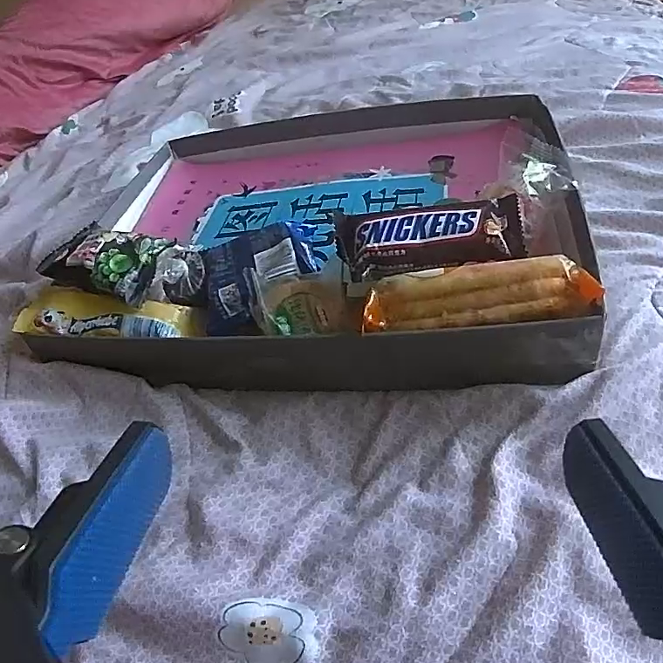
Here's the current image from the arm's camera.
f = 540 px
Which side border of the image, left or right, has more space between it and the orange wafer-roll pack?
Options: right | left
left
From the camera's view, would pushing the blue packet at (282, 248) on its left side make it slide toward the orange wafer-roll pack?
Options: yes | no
yes
